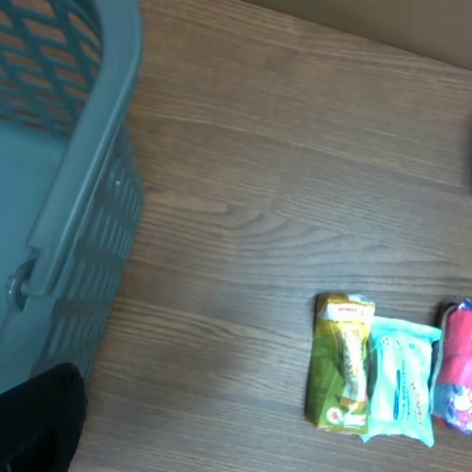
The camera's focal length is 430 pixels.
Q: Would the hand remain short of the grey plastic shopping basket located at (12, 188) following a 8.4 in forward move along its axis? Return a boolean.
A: True
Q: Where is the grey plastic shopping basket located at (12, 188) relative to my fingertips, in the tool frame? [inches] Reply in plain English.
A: Shift 11.4 in left, 2.8 in down and 13.0 in forward.
